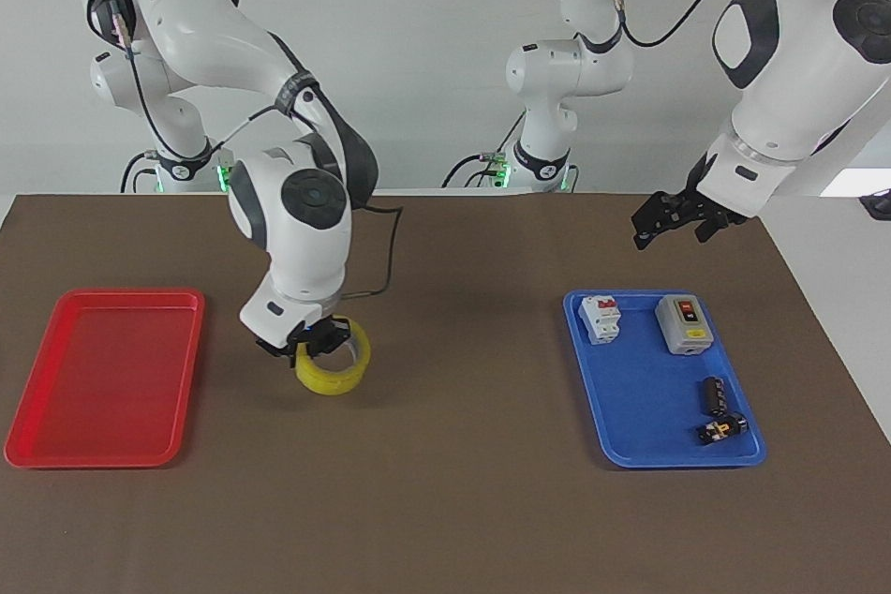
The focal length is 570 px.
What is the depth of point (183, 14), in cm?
66.9
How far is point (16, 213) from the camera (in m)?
1.202
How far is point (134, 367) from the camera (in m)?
0.987
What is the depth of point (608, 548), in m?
0.829
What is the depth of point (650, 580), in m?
0.806
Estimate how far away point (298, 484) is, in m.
0.878
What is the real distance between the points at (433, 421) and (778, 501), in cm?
53.5
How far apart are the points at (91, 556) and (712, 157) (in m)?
0.934
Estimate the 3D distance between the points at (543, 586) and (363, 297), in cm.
55.9
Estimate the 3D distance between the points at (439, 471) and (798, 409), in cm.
62.5
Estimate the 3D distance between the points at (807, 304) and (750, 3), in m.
0.768
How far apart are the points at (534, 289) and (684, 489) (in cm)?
41.9
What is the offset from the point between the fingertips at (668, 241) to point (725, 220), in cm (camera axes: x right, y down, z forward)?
4.0, -1.9, -6.2
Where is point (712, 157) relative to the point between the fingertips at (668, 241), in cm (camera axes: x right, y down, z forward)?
-4.8, -6.8, -18.0
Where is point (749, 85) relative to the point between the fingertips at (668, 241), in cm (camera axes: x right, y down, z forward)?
-2.8, -13.4, -20.9
